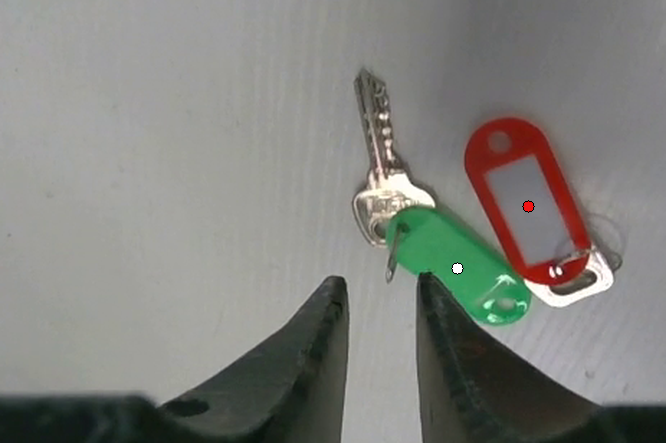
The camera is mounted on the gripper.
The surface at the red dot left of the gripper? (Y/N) N.
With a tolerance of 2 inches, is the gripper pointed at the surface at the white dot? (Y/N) Y.
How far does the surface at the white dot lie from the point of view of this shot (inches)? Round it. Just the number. 7
